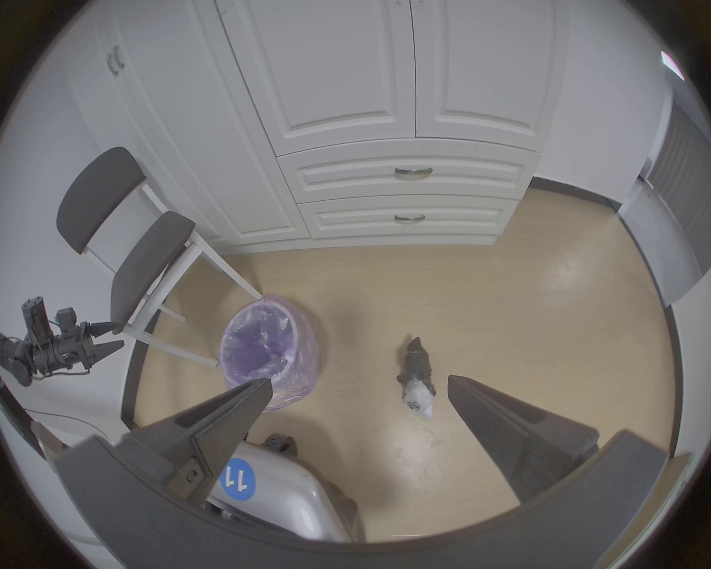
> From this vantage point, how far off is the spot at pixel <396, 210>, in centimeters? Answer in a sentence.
The spot at pixel <396, 210> appears at a camera distance of 64.2 centimeters.
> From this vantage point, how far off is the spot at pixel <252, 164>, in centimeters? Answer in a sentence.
The spot at pixel <252, 164> appears at a camera distance of 50.1 centimeters.
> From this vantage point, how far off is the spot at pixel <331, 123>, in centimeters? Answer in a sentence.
The spot at pixel <331, 123> appears at a camera distance of 40.0 centimeters.
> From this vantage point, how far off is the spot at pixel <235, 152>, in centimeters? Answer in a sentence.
The spot at pixel <235, 152> appears at a camera distance of 45.8 centimeters.
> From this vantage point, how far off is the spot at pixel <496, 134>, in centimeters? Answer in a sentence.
The spot at pixel <496, 134> appears at a camera distance of 35.4 centimeters.
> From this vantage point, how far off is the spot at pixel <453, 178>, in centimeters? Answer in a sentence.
The spot at pixel <453, 178> appears at a camera distance of 50.1 centimeters.
